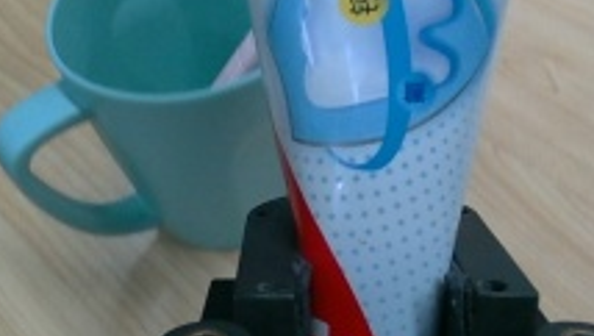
<question>Please report the distance between the lens and the tube at (367, 154). In centimetres, please.</question>
<answer>7.3cm</answer>
